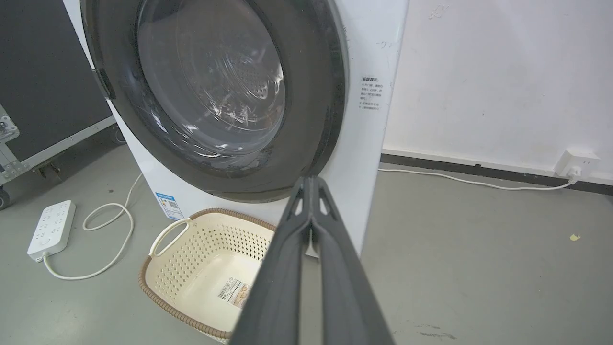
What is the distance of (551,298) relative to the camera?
52.8 centimetres

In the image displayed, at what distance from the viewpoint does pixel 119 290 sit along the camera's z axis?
1.932ft

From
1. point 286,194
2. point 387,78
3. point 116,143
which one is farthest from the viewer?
point 116,143

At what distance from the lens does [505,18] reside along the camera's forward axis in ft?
2.041

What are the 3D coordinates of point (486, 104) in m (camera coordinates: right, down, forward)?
(0.599, -0.217, 0.754)

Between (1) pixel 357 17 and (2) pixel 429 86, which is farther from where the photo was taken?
(2) pixel 429 86

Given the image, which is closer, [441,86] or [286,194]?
[286,194]

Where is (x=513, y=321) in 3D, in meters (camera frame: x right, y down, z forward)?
(0.469, 0.339, 0.498)

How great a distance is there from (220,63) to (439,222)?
0.748m

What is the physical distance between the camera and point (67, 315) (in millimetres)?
538

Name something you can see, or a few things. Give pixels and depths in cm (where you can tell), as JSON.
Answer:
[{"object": "white washing machine", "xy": [368, 138], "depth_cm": 37.6}, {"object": "cream perforated basket", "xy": [168, 235]}]

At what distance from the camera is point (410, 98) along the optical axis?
0.820 meters

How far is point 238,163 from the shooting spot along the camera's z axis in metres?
0.460

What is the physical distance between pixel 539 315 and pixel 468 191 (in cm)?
42.5

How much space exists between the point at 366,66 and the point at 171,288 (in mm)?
616

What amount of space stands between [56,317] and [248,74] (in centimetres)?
74.5

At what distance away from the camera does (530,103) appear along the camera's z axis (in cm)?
71.3

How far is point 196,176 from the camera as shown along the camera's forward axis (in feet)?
1.669
